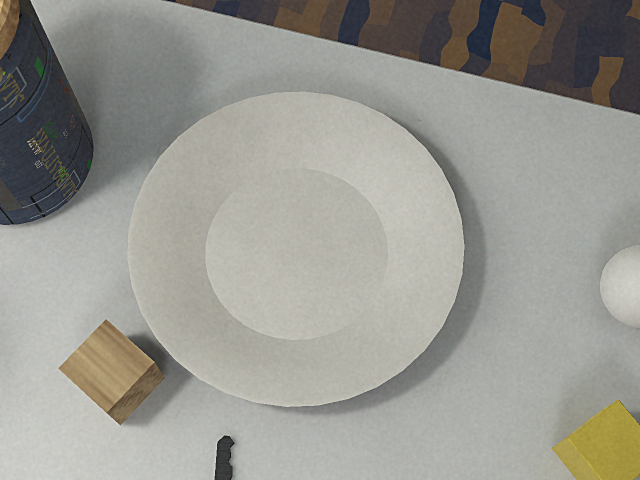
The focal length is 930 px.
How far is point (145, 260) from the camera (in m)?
0.443
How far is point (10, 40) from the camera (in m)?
0.359
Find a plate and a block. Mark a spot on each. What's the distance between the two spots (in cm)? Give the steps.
Plate: pixel (295, 249), depth ≈ 46.1 cm
Block: pixel (112, 371), depth ≈ 40.9 cm
Offset in the image plane ≈ 9.6 cm
Depth offset = 46.1 − 40.9 = 5.2 cm
Total distance = √(offset in the image plane² + depth offset²) = √(9.6² + 5.2²) = 10.9 cm
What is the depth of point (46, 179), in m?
0.436
